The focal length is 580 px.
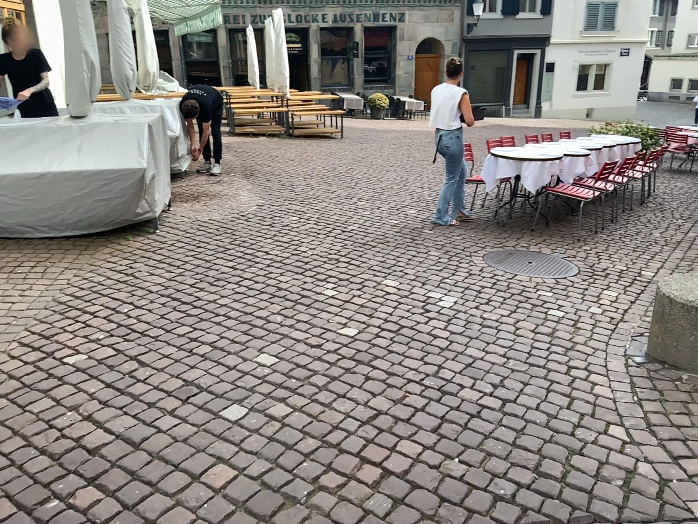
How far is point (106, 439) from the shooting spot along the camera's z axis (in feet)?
7.38

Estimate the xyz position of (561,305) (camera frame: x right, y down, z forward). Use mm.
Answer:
(1483, 294, 3947)

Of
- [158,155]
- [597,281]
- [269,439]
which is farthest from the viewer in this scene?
[158,155]

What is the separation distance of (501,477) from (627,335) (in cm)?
179

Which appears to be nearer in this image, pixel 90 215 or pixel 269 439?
pixel 269 439

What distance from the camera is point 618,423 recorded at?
253cm

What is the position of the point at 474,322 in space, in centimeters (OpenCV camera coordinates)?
(81, 37, 359)

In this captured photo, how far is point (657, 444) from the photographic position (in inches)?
93.7

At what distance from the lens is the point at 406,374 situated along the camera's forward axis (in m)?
2.88

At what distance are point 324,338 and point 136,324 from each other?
107 cm

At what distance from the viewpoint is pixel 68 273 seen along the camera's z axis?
4102 mm

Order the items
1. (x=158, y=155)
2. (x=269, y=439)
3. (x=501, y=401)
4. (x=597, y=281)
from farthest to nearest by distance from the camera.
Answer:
(x=158, y=155) > (x=597, y=281) > (x=501, y=401) > (x=269, y=439)

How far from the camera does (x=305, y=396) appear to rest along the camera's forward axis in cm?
262

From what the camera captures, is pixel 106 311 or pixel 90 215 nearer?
pixel 106 311

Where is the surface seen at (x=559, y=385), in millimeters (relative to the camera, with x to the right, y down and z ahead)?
(1055, 598, 2844)

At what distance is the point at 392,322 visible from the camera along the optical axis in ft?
11.5

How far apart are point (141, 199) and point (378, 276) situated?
2.11 metres

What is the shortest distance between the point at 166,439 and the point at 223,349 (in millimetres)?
805

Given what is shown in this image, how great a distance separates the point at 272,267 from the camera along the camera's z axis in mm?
4367

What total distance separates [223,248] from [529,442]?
122 inches

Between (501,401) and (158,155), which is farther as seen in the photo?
(158,155)

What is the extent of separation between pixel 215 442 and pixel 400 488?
74cm

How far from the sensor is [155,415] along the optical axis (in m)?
2.42
